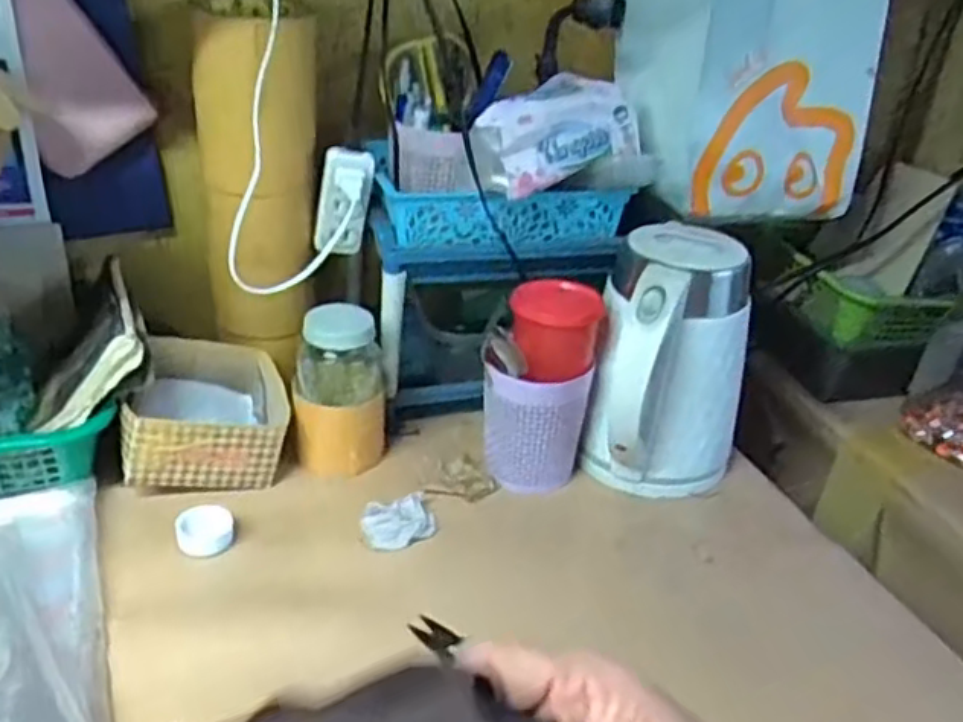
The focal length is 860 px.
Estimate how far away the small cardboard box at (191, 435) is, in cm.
76.1
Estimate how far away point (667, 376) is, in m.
0.703
